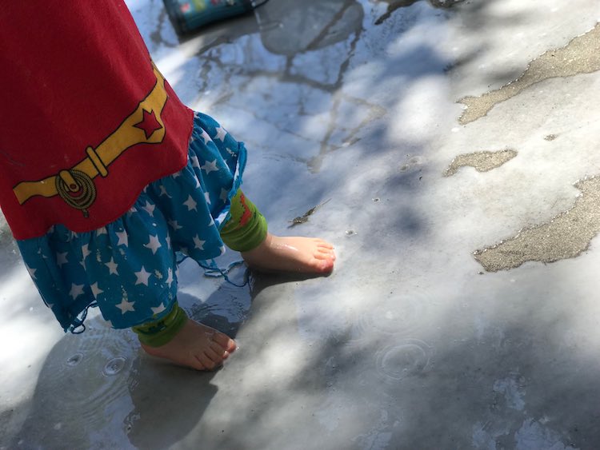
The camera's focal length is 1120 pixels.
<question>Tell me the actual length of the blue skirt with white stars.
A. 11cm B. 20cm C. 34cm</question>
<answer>C</answer>
